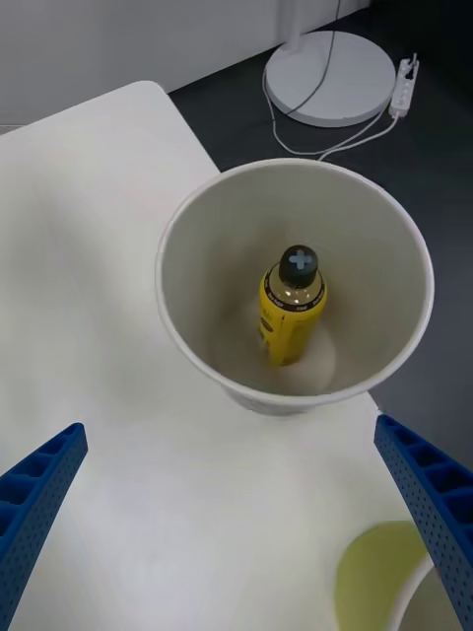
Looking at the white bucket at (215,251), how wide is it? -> 0.206 m
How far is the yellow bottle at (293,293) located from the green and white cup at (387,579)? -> 0.214 m
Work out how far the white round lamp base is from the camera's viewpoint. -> 1.648 m
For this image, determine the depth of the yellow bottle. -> 0.332 m
